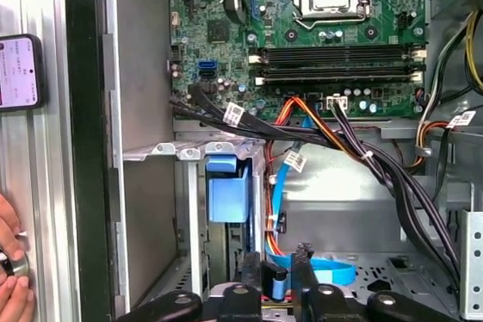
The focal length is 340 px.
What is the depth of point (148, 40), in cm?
28.6
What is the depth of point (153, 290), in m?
0.272
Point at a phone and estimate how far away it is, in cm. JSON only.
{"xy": [11, 82], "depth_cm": 36.5}
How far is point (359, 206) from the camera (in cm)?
34.8
